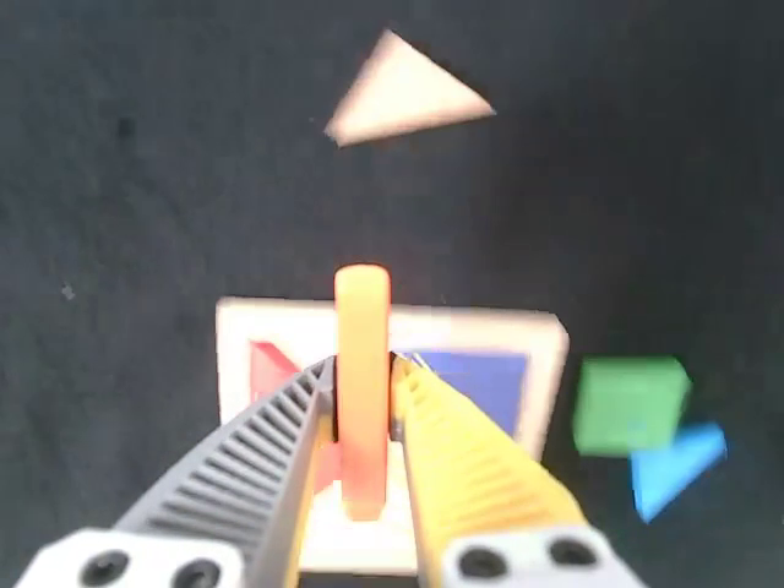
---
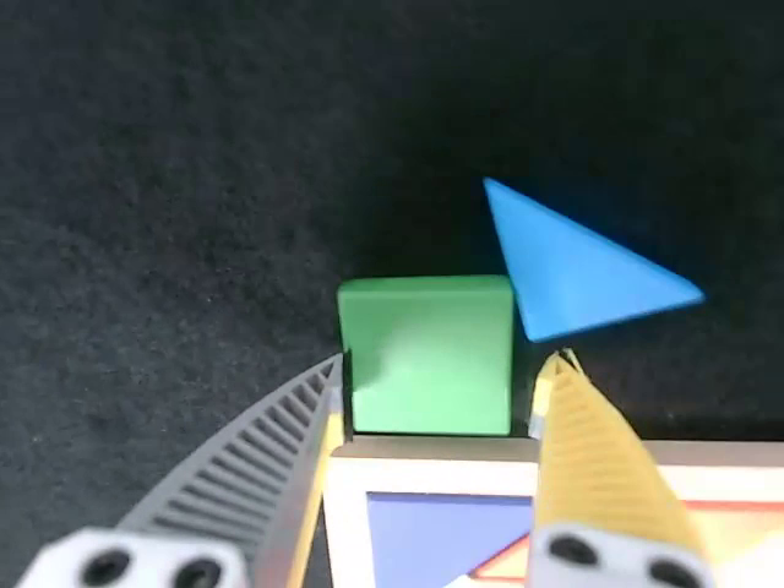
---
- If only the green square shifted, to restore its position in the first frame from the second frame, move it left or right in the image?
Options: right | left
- right
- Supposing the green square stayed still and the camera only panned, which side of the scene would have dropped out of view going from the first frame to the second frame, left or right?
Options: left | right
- left
